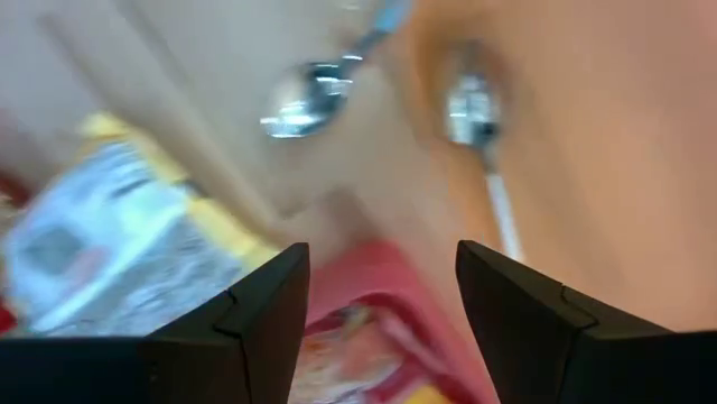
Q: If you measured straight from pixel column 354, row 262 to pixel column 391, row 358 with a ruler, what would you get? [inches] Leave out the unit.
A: 2.0
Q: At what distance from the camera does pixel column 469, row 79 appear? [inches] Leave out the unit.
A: 6.9
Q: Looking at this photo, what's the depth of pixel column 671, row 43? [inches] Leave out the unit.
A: 6.5
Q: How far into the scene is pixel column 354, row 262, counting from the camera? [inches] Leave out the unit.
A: 7.8
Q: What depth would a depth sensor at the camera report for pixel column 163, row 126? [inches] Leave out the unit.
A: 7.6
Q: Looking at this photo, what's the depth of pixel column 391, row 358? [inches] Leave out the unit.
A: 6.8
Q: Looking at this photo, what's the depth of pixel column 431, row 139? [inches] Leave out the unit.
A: 7.3
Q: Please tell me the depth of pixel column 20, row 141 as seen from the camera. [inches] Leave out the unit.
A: 8.0
